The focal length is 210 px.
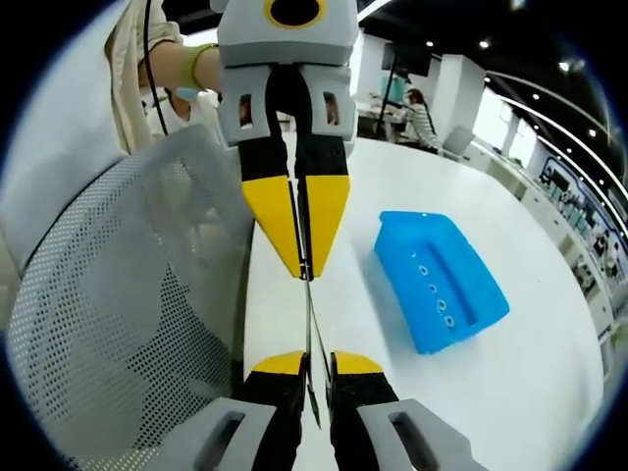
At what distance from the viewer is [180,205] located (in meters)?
0.181

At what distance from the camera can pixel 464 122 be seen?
2.529 metres

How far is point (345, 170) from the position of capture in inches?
3.66

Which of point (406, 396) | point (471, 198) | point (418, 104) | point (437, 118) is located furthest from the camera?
point (437, 118)

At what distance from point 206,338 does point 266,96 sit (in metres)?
0.204

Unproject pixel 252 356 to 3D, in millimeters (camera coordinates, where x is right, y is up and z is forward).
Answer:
(-56, -91, 159)

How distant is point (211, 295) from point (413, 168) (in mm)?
598

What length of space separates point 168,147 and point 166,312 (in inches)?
6.56

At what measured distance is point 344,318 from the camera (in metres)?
0.197

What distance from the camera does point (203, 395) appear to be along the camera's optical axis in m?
0.128

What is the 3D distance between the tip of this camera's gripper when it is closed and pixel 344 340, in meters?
0.063

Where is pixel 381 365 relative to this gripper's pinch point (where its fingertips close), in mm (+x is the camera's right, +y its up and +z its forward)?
(55, -43, 39)

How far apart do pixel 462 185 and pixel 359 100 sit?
3.993m

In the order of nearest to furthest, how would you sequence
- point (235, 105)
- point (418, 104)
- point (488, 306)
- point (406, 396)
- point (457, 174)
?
point (235, 105), point (406, 396), point (488, 306), point (457, 174), point (418, 104)

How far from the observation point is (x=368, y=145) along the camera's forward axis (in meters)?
0.625

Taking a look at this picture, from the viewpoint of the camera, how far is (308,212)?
9.3cm

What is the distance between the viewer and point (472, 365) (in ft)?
0.522

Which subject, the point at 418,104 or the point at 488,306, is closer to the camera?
the point at 488,306

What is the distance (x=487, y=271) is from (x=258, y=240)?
29.0 cm

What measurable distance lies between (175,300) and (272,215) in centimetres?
14.3

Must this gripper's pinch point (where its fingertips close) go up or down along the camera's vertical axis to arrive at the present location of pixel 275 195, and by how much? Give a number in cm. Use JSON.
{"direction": "up", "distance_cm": 8.7}

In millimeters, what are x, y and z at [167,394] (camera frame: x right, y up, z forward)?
(-116, -111, 100)

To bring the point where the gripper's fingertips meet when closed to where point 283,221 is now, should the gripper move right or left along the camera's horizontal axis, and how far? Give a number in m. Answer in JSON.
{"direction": "left", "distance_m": 0.019}

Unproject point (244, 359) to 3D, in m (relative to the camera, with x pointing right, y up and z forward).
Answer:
(-0.062, -0.093, 0.155)

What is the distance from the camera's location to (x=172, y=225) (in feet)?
0.554

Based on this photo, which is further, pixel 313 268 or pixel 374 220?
pixel 374 220

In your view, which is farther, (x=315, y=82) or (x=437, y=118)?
(x=437, y=118)
